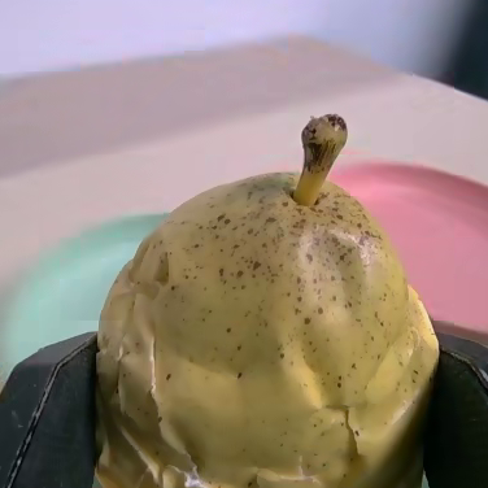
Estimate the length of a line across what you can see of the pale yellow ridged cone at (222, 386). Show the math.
Actual size ≈ 6.0 cm
Edges: (97, 441), (421, 301)
Size in pixels = √((421 - 97)² + (441 - 301)²) = 353 px
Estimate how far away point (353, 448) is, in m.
0.076
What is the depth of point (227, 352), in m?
0.075
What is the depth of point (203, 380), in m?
0.076
